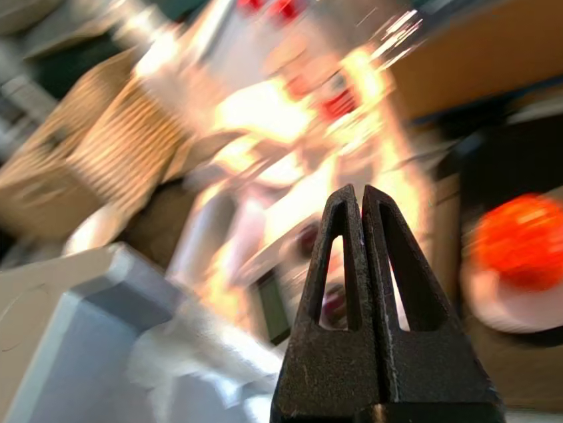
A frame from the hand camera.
foreground pick, pixel (496, 263) vs pixel (5, 122): Pixel (496, 263).
foreground pick, pixel (298, 195) vs the red-orange round fruit at (525, 239): The red-orange round fruit at (525, 239).
foreground pick, pixel (304, 225) vs the white dish at (534, 298): The white dish at (534, 298).
foreground pick, pixel (482, 65) vs pixel (110, 72): Pixel (482, 65).
